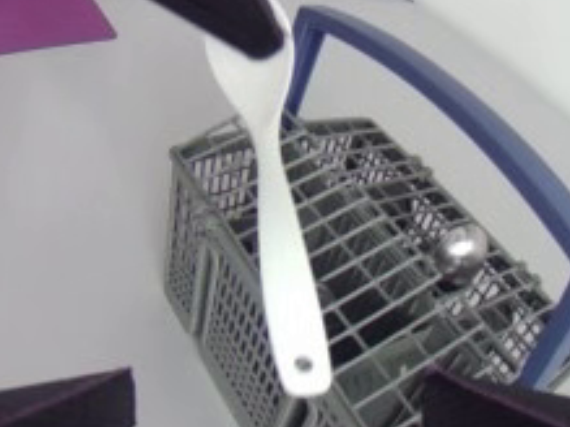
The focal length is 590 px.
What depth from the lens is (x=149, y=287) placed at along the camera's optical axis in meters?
0.406

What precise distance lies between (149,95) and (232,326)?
13.85 inches

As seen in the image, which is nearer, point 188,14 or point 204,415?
point 188,14

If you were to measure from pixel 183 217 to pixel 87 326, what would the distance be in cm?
10.4

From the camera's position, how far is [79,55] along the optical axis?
2.067ft

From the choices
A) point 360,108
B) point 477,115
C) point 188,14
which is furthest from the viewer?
point 360,108

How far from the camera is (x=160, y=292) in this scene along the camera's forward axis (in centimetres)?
40.5

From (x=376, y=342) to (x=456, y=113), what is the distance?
10.6cm

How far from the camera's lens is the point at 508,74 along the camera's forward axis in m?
0.851

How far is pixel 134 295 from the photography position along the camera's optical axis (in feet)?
1.307

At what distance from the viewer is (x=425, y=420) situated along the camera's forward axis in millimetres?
104

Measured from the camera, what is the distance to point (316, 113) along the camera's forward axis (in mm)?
632

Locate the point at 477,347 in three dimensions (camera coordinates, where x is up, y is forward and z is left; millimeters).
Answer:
(-62, 261, -90)

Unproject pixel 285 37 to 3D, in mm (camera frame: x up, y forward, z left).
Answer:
(54, 175, 0)

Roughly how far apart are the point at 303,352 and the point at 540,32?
798mm

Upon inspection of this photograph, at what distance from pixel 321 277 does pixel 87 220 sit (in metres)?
0.235

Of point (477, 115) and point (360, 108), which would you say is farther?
point (360, 108)

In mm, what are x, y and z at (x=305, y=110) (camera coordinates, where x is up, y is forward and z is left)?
(111, 630, -22)

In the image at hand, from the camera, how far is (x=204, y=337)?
14.12 inches

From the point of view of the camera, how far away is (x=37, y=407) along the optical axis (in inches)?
2.84

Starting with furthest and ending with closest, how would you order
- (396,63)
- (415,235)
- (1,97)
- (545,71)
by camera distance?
(545,71) > (1,97) > (415,235) > (396,63)

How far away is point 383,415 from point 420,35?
2.515ft

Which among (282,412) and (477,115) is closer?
(477,115)
